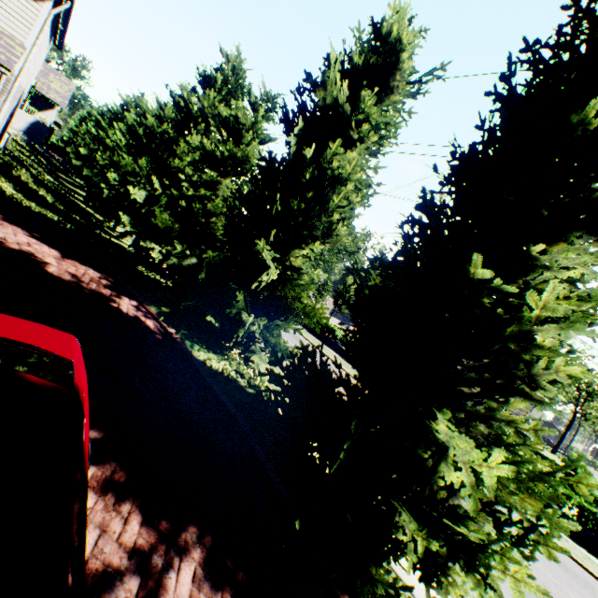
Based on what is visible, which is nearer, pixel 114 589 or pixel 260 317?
pixel 114 589

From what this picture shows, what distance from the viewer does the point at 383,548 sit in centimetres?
330

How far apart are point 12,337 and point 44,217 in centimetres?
898

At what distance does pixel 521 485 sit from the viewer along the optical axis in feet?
10.9

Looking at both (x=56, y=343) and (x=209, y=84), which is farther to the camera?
(x=209, y=84)

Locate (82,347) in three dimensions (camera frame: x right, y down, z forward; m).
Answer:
(-3.37, 0.75, 4.66)

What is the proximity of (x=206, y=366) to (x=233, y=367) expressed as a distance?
85 cm

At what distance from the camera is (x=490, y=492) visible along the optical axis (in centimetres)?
446

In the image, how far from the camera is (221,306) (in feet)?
27.3

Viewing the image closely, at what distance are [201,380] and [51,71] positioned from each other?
6288 cm

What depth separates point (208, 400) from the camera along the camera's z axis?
5465mm

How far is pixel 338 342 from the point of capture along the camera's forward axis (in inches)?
1053

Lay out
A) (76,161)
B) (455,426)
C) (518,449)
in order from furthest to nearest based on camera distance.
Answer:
(76,161)
(455,426)
(518,449)

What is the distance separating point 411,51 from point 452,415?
831cm

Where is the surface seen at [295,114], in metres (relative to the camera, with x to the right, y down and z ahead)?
(-0.10, -5.50, 8.91)

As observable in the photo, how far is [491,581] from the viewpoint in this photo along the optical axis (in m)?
3.42

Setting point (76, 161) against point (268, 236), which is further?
point (76, 161)

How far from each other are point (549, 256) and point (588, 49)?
337cm

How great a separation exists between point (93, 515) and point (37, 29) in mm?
15032

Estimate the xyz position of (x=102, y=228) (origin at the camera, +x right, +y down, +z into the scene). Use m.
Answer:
(-11.35, -4.07, 17.25)

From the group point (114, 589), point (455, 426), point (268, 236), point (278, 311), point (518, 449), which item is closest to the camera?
point (114, 589)

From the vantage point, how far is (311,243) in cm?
846

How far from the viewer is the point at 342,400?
13.7 feet
